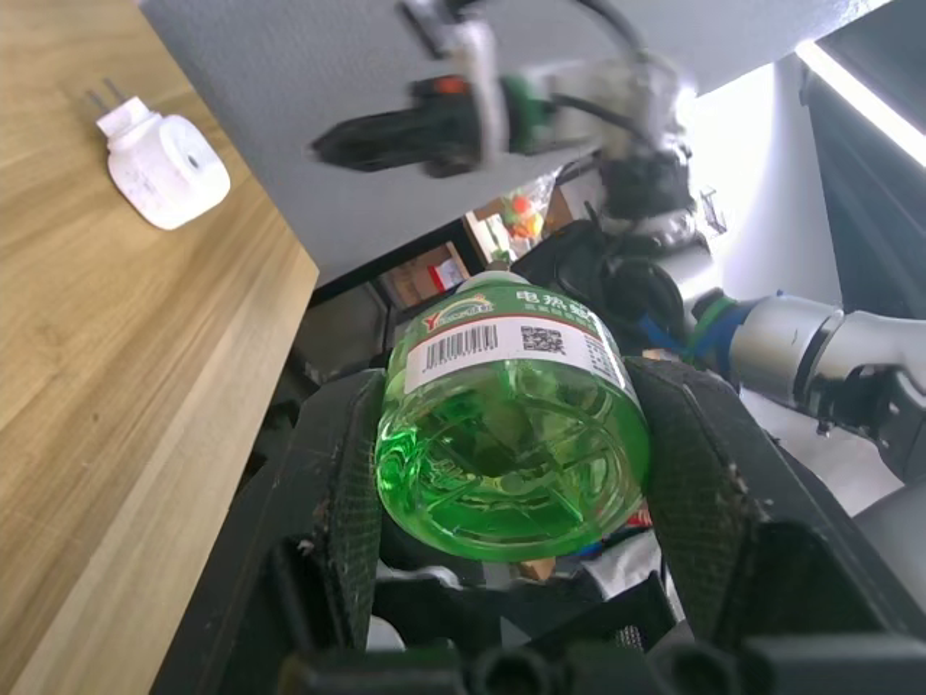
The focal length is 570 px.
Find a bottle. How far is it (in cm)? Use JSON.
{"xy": [512, 442], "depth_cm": 8.6}
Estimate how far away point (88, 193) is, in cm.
33.3
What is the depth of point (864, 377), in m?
0.295
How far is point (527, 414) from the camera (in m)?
0.082
